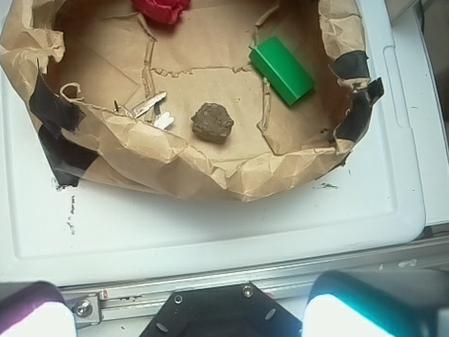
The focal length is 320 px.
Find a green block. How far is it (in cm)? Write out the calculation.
Position in the image: (283, 69)
Opposite edges: (258, 43), (303, 96)
Size in the image = √((303 − 258)² + (96 − 43)²) = 70 px
True size ≈ 6.3 cm
Depth = focal length × true size / size in the image = 320 × 6.3 / 70 = 28.8 cm
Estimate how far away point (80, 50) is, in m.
0.31
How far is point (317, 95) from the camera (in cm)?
28.7
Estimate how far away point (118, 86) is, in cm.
30.2
